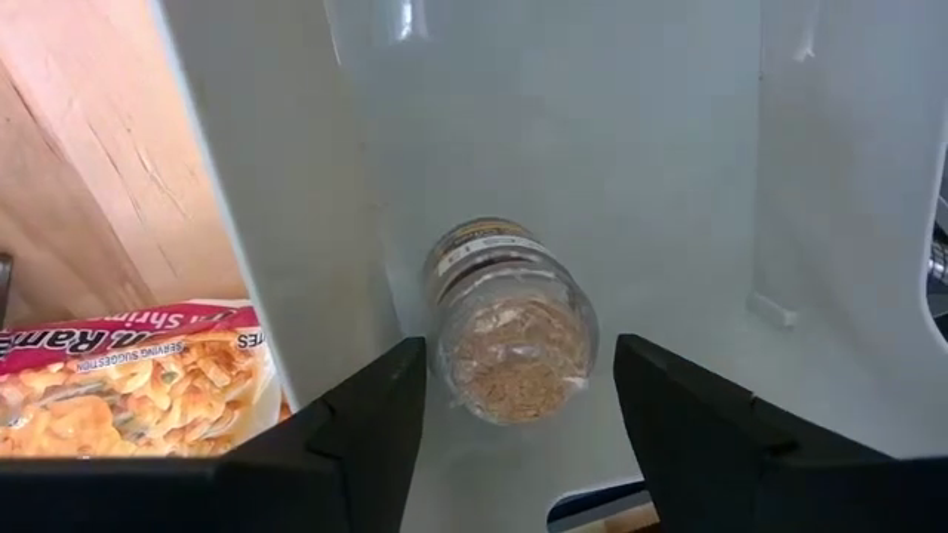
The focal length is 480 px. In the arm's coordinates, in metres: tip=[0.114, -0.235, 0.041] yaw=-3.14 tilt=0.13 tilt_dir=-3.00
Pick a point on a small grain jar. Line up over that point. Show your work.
Small grain jar: pixel (511, 317)
Spot straight below the gripper: (522, 354)
Offset right in the image ≈ -0.006 m
Offset up in the image ≈ 0.015 m
Image right, in the arm's axes = (cos(yaw), sin(yaw)) = (cos(-3.14), sin(-3.14)) = (-1.000, -0.002)
Image up, in the arm's axes = (-sin(yaw), cos(yaw)) = (0.002, -1.000)
Move = offset right * image right + offset up * image up = -0.006 * (-1.000, -0.002) + 0.015 * (0.002, -1.000) = (0.006, -0.015) m
Goal = tip + move = (0.114, -0.235) + (0.006, -0.015) = (0.120, -0.250) m
Distance to move = sqrt(0.006^2 + (-0.015)^2) = 0.016 m
Lined up before the move (within 0.02 m)? 0.016 < 0.02, so yes
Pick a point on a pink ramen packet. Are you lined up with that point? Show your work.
Pink ramen packet: pixel (135, 387)
Spot straight below the gripper: (522, 354)
Offset right in the image ≈ -0.089 m
Offset up in the image ≈ -0.007 m
Image right, in the arm's axes = (cos(yaw), sin(yaw)) = (cos(-3.14), sin(-3.14)) = (-1.000, -0.002)
Image up, in the arm's axes = (-sin(yaw), cos(yaw)) = (0.002, -1.000)
Move = offset right * image right + offset up * image up = -0.089 * (-1.000, -0.002) + (-0.007) * (0.002, -1.000) = (0.089, 0.007) m
Goal = tip + move = (0.114, -0.235) + (0.089, 0.007) = (0.203, -0.228) m
Distance to move = sqrt(0.089^2 + 0.007^2) = 0.089 m
Lined up (within 0.02 m)? 0.089 >= 0.02, so no
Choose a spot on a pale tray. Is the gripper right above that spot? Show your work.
Pale tray: pixel (667, 178)
Spot straight below the gripper: (522, 354)
Offset right in the image ≈ 0.055 m
Offset up in the image ≈ 0.032 m
Image right, in the arm's axes = (cos(yaw), sin(yaw)) = (cos(-3.14), sin(-3.14)) = (-1.000, -0.002)
Image up, in the arm's axes = (-sin(yaw), cos(yaw)) = (0.002, -1.000)
Move = offset right * image right + offset up * image up = 0.055 * (-1.000, -0.002) + 0.032 * (0.002, -1.000) = (-0.055, -0.032) m
Goal = tip + move = (0.114, -0.235) + (-0.055, -0.032) = (0.059, -0.267) m
Distance to move = sqrt((-0.055)^2 + (-0.032)^2) = 0.064 m
Lined up (within 0.02 m)? 0.064 >= 0.02, so no
